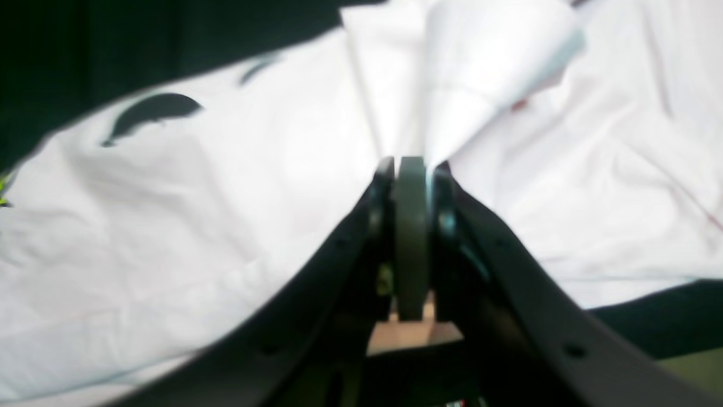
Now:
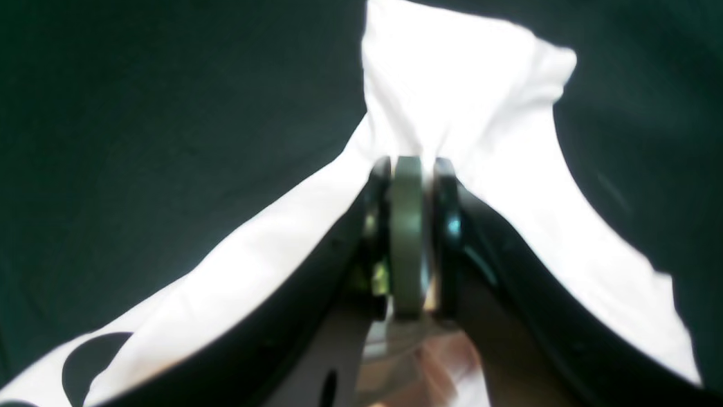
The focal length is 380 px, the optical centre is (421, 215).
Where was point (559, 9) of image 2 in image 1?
out of view
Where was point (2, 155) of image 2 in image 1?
out of view
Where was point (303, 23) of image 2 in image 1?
out of view
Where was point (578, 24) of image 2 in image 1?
out of view
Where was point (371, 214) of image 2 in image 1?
on the gripper
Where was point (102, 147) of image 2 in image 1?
out of view
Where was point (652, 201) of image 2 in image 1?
out of view
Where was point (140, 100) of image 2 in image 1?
out of view
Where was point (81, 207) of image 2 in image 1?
out of view
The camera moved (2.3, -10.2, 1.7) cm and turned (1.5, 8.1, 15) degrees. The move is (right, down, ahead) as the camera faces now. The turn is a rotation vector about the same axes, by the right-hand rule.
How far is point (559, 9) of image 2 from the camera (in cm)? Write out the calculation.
Same point in image 1: out of view, so can't triangulate
Estimated depth ≈ 16.2 cm
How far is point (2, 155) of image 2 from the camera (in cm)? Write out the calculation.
Same point in image 1: out of view, so can't triangulate
Estimated depth ≈ 16.4 cm
